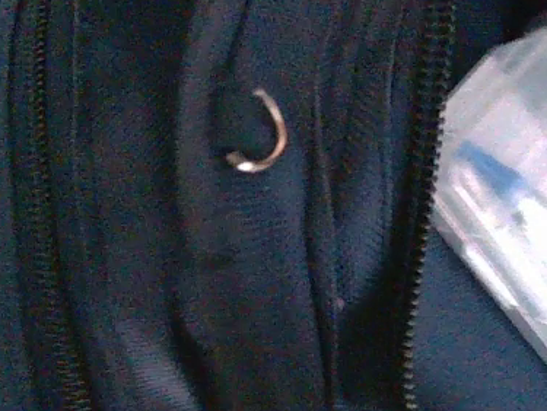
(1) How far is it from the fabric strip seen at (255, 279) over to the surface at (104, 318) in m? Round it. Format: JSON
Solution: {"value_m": 0.03}
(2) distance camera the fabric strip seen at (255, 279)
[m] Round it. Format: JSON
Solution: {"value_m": 0.08}
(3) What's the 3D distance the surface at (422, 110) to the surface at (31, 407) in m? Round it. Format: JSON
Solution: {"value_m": 0.09}
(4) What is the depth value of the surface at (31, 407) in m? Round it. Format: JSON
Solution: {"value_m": 0.10}
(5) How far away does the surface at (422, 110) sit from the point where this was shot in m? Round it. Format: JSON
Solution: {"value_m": 0.10}
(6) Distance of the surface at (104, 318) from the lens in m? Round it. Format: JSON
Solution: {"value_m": 0.10}
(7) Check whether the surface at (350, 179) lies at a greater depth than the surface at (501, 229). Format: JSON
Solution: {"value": false}
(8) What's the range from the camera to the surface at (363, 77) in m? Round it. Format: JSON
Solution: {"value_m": 0.10}
